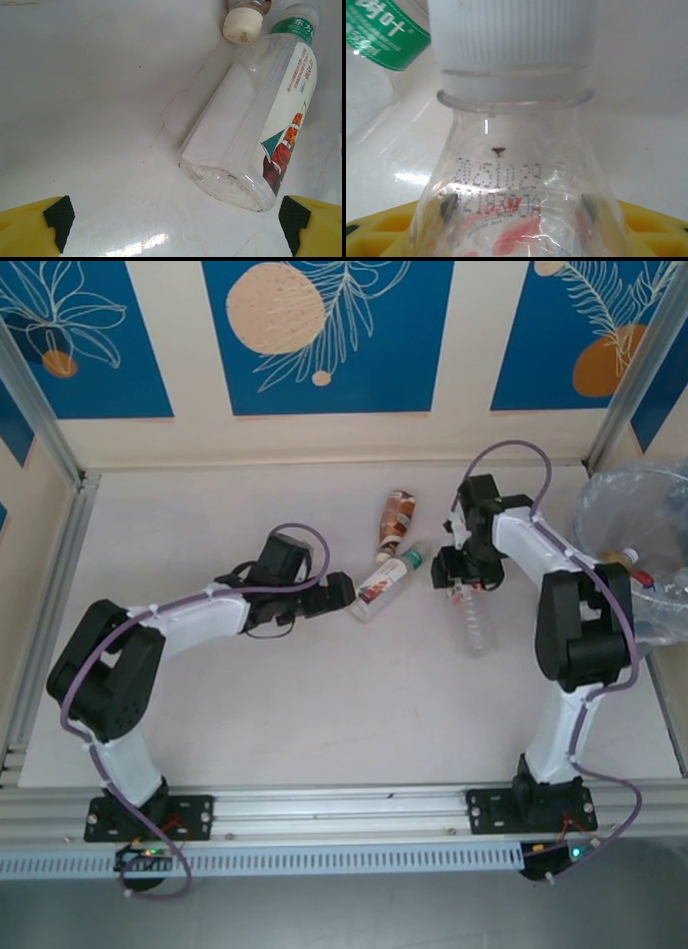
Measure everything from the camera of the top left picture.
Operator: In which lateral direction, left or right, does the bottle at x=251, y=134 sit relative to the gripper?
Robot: Right.
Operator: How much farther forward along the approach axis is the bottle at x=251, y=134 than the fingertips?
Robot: ~3.9 centimeters.
